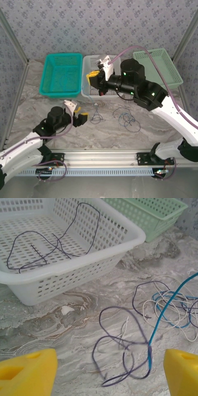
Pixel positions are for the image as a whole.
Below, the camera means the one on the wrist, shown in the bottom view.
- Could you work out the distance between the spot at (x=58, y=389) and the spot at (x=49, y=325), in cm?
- About 9.4 centimeters apart.
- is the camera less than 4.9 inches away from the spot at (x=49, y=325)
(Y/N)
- N
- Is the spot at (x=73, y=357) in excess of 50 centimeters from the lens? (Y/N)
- N
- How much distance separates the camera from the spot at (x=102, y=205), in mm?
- Its depth is about 340 millimeters.
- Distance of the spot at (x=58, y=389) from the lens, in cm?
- Depth: 20.4 centimeters.
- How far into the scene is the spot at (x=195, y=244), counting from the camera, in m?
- About 0.565 meters.
